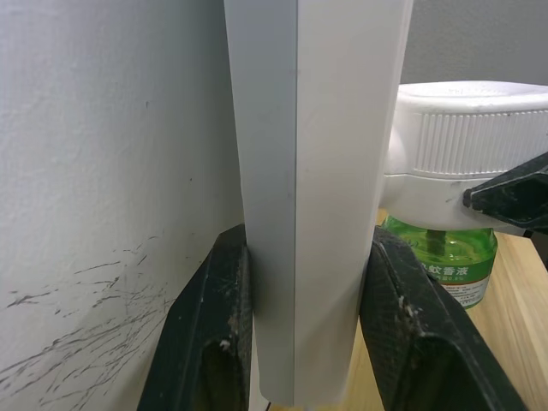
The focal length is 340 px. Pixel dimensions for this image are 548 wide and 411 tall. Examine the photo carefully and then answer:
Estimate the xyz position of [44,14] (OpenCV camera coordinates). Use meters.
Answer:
(-0.039, -0.033, 0.057)

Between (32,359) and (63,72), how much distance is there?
2.27 inches

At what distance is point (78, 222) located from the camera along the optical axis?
71 millimetres

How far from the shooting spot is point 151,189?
8.8cm

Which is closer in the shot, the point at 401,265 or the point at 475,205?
the point at 401,265

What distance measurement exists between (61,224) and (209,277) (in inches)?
1.26

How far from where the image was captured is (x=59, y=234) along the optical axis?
68mm

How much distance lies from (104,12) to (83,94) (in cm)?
1.7

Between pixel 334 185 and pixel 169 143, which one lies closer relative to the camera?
pixel 334 185

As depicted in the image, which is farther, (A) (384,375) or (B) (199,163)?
(B) (199,163)

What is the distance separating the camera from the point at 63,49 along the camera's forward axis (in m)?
0.061

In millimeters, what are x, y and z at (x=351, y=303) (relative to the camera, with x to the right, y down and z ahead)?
(19, 23, 80)

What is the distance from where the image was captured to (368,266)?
0.077 meters

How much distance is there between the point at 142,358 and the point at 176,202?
47mm

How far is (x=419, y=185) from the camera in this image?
0.099m

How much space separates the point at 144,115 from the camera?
0.265 feet

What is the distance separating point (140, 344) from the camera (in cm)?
9.5

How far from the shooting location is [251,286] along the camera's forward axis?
0.081 meters

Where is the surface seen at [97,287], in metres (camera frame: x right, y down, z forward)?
(-0.041, 0.019, 0.079)

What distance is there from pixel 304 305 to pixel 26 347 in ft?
0.191
